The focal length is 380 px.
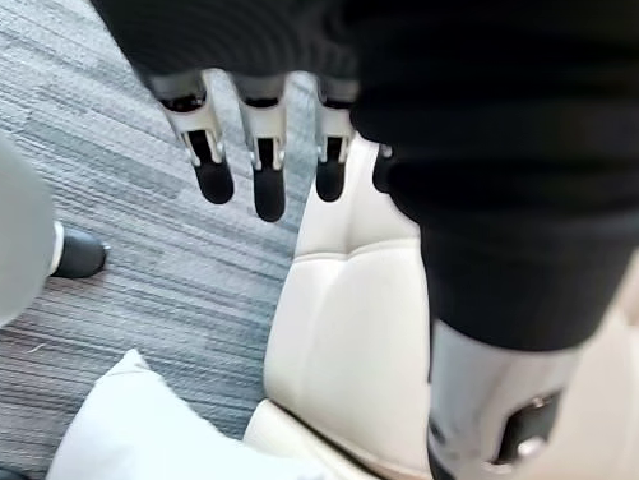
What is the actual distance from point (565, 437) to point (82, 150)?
666 mm

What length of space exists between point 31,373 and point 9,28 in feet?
1.483

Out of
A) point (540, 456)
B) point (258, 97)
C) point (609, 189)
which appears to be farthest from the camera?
point (540, 456)

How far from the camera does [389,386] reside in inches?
12.80

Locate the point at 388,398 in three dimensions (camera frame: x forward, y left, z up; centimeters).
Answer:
(32.2, -6.0, -13.7)

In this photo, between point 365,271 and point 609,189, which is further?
point 365,271

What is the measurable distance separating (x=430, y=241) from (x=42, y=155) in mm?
601

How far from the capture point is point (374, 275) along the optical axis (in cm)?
38.1

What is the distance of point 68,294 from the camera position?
50.7cm

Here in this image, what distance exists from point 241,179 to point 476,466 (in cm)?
61.8

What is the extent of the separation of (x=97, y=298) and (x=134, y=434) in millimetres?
249

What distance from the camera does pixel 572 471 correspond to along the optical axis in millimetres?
347

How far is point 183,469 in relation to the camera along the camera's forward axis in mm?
284

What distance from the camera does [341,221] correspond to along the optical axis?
1.598 feet

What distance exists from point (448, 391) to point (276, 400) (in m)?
0.461

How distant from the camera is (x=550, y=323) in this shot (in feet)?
0.215

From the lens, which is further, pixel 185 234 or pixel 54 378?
pixel 185 234

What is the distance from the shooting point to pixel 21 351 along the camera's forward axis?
0.471 meters

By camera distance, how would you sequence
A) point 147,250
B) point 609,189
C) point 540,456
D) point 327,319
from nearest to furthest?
point 609,189
point 540,456
point 327,319
point 147,250

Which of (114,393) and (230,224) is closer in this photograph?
(114,393)

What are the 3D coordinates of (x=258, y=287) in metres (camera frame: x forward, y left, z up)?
(0.648, 0.104, -0.083)

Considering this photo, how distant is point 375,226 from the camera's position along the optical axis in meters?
0.411

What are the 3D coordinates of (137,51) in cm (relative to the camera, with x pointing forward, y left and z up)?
(8.1, 3.7, 3.8)
